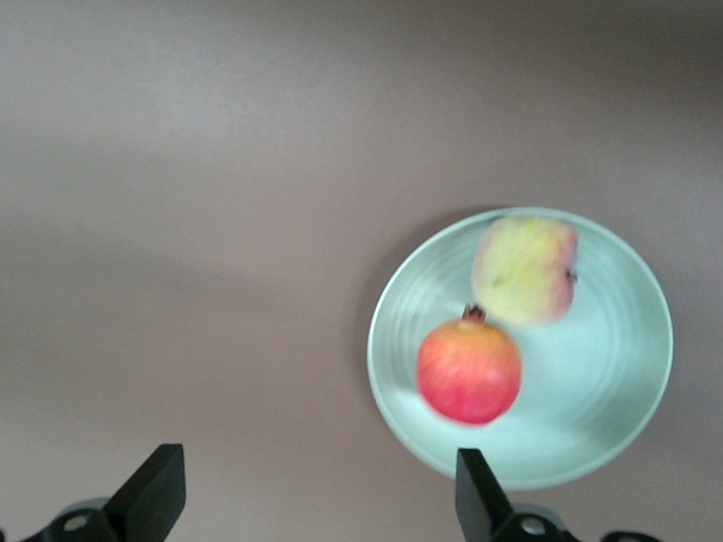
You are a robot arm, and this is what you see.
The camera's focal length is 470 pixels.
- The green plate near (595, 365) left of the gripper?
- no
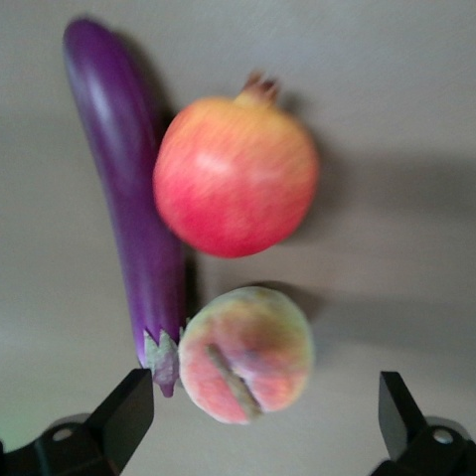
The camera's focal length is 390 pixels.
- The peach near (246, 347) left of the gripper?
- yes
